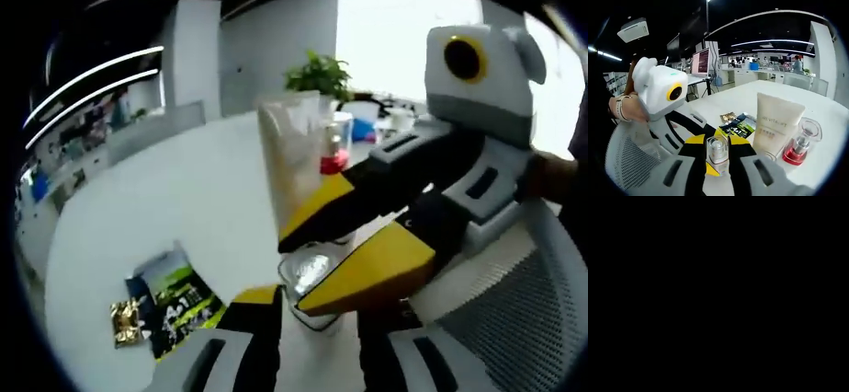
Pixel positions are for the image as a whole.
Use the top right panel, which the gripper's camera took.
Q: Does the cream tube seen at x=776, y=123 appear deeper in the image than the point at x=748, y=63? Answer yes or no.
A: no
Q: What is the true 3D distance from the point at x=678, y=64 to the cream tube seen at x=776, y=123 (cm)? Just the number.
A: 178.0
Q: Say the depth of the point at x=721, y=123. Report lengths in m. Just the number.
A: 0.339
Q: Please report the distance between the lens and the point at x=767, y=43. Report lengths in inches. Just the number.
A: 144.5
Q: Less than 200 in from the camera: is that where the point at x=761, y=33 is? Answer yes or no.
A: yes
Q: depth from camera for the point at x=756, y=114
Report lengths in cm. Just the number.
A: 36.0
